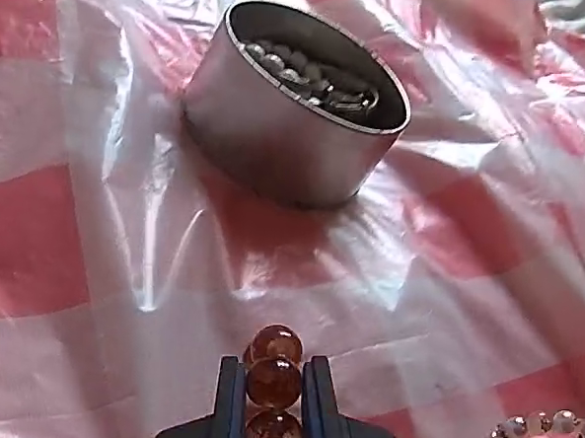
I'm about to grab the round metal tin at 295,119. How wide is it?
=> about 89 mm
